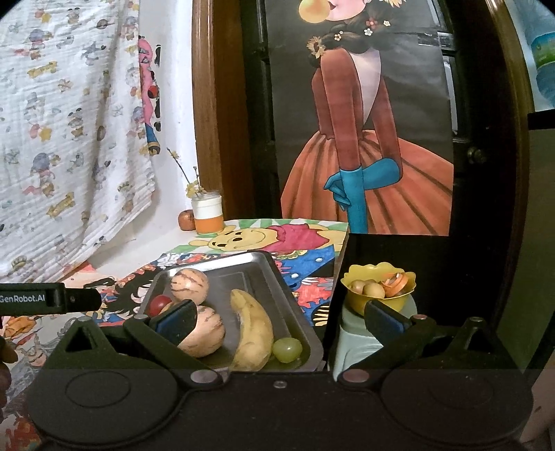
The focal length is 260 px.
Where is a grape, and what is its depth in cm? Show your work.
Location: (287, 350)
Edge pixels: (273, 356), (301, 343)
Apparent span = √((301 - 273)² + (356 - 343)²) = 31 px
Physical span ≈ 2.7 cm
Distance from the camera = focal length × physical span / apparent span = 260 × 2.7 / 31 = 22.6 cm
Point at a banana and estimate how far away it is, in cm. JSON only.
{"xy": [251, 336], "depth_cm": 21.7}
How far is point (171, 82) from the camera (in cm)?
63.9
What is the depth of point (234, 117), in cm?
75.5
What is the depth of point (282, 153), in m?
0.848
